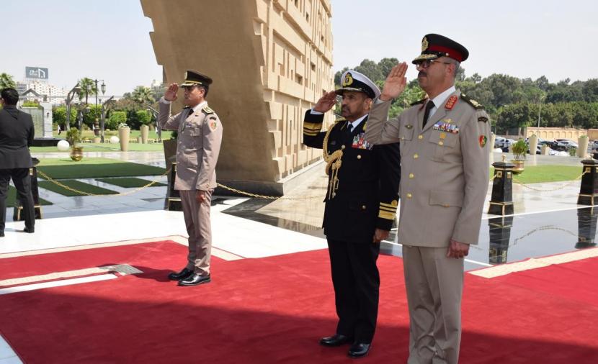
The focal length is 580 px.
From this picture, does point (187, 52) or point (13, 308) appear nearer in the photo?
point (13, 308)

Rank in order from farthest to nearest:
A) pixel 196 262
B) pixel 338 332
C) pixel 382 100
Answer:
pixel 196 262, pixel 338 332, pixel 382 100

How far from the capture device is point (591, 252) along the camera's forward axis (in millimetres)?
7637

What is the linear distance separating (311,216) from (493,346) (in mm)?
6435

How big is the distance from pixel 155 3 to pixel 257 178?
13.8 ft

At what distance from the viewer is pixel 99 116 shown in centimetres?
6500

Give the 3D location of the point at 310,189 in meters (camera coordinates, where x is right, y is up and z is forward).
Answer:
(0.29, -0.20, 15.35)

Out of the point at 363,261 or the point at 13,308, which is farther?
the point at 13,308

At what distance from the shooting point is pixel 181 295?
5191 millimetres

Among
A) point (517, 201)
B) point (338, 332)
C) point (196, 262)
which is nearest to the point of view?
point (338, 332)

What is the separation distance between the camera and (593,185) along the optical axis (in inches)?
513

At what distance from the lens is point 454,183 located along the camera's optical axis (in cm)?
321

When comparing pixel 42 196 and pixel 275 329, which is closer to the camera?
pixel 275 329

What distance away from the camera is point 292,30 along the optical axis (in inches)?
579

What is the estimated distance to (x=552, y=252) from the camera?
7688 millimetres

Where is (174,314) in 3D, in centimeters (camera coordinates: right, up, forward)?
(-99, -106, 466)

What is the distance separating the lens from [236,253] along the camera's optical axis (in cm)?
708

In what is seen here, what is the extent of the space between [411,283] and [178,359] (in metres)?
1.58

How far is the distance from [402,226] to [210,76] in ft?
28.6

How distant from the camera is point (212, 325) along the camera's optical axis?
4406 mm

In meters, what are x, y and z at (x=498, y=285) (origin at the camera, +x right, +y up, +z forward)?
(1.92, -1.00, 5.62)

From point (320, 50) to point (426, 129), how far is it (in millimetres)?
19920

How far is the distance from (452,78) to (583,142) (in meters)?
39.2
